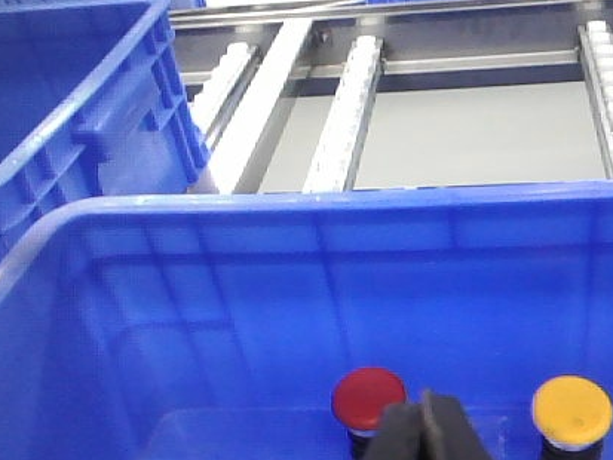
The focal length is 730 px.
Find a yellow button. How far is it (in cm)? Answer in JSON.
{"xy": [572, 413], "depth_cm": 35.7}
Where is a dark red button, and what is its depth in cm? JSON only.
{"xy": [368, 391], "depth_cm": 38.2}
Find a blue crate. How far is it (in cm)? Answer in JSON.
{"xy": [51, 132], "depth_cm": 47.0}
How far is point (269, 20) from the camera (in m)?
1.036
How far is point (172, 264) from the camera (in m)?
0.403
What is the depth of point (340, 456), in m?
0.446
